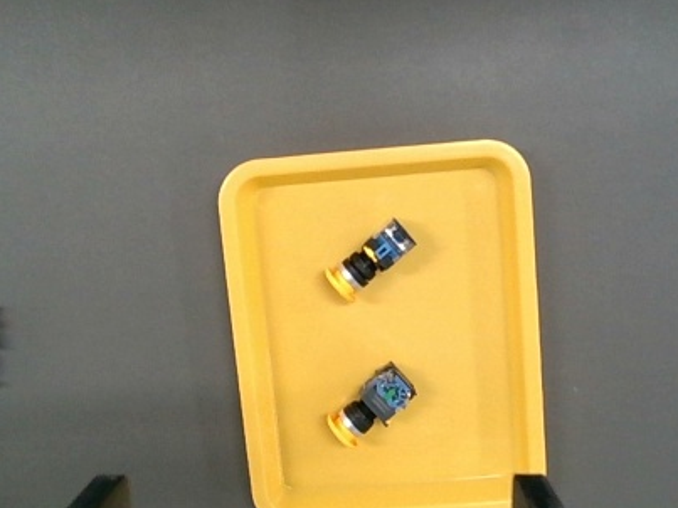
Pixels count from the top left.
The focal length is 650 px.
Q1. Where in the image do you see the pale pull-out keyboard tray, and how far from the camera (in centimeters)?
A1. not in this picture

Q2. Give a pixel on a yellow tray, and its distance along the optical axis in centimeters.
A2. (471, 350), 59 cm

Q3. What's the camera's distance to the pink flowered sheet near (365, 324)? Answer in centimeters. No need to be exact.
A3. not in frame

